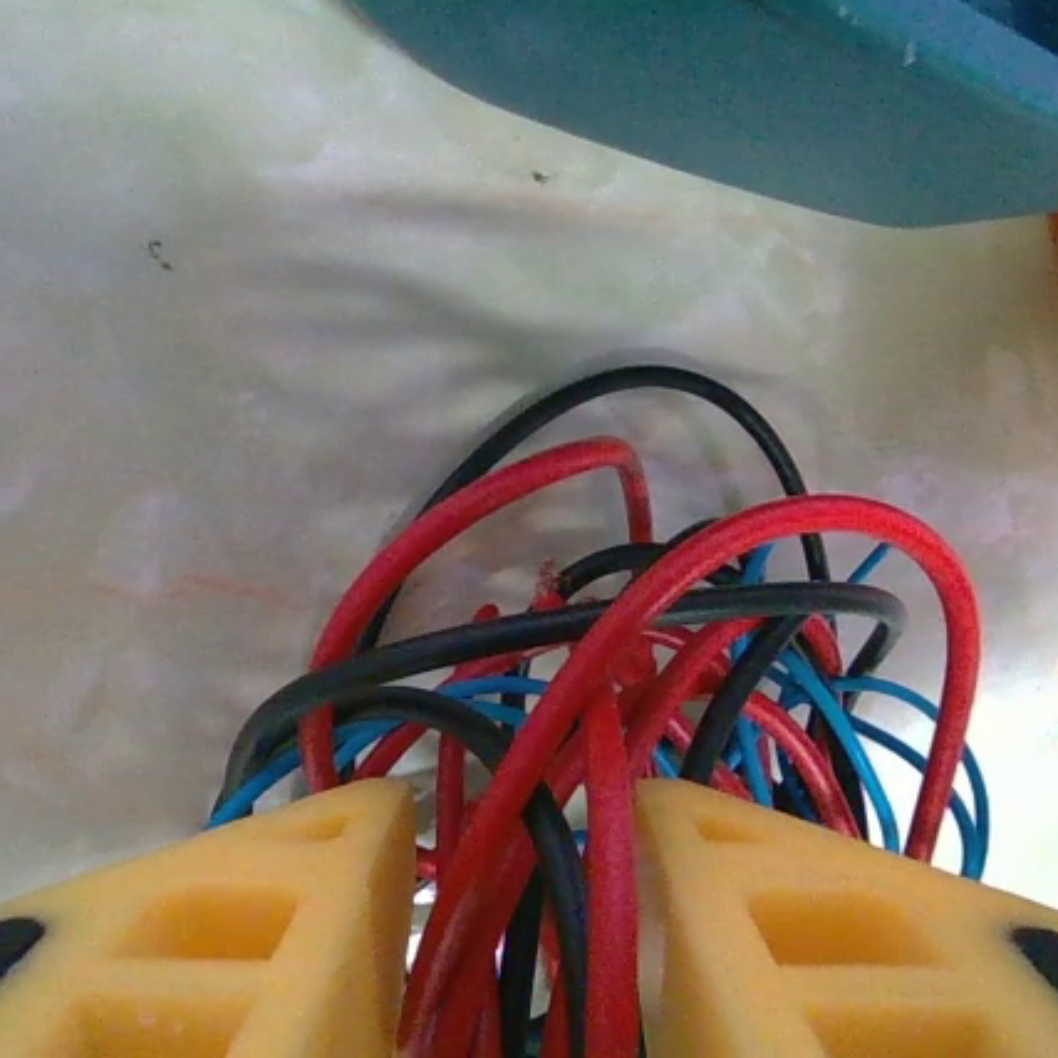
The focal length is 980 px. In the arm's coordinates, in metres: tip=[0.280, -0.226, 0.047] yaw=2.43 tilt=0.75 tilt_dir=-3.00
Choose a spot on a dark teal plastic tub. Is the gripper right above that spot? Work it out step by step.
Dark teal plastic tub: pixel (870, 43)
Where the gripper would land: (521, 766)
Offset right in the image ~ 0.012 m
Offset up in the image ~ 0.062 m
Image right, in the arm's axes = (cos(yaw), sin(yaw)) = (cos(2.43), sin(2.43)) = (-0.757, 0.653)
Image up, in the arm's axes = (-sin(yaw), cos(yaw)) = (-0.653, -0.757)
Move = offset right * image right + offset up * image up = 0.012 * (-0.757, 0.653) + 0.062 * (-0.653, -0.757) = (-0.050, -0.039) m
New position = tip + move = (0.280, -0.226) + (-0.050, -0.039) = (0.230, -0.265) m
Distance to move = sqrt((-0.050)**2 + (-0.039)**2) = 0.063 m
Lined up (within 0.02 m)? 0.063 >= 0.02, so no
